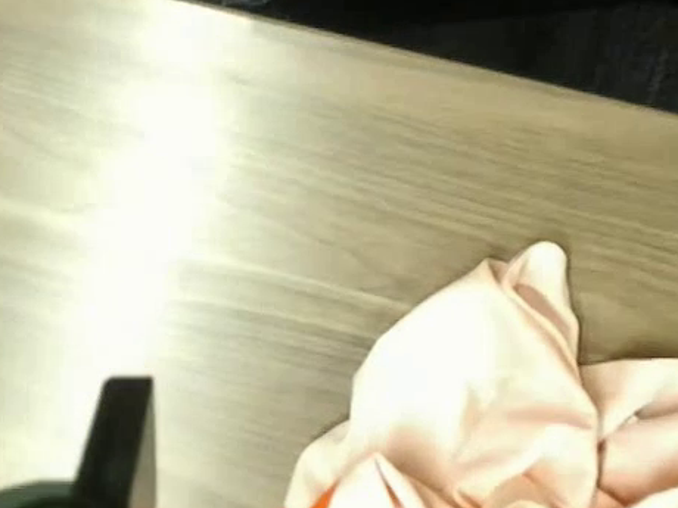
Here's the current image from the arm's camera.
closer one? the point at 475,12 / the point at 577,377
the point at 577,377
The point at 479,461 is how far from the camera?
453 mm
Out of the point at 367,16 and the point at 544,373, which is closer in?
the point at 544,373
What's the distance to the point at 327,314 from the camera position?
479 mm
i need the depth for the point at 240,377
483 mm
